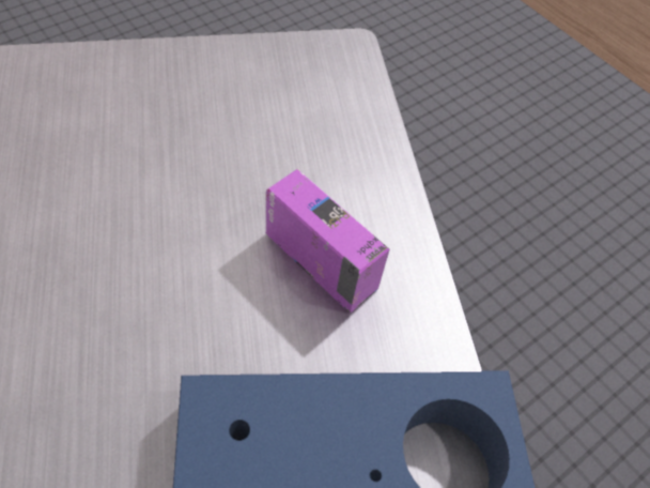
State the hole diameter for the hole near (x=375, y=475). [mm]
4 mm
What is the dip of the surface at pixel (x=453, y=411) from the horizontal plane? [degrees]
90°
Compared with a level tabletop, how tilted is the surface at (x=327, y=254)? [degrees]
89°
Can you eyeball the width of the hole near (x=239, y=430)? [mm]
7 mm
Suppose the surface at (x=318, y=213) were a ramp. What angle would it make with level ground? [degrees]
0°
